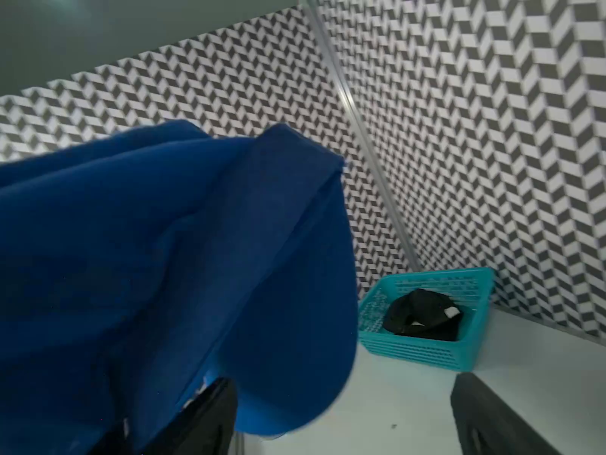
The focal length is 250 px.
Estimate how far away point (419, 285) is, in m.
0.74
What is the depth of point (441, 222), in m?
0.68
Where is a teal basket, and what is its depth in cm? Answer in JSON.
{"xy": [466, 285], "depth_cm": 63.5}
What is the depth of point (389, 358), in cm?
64.8
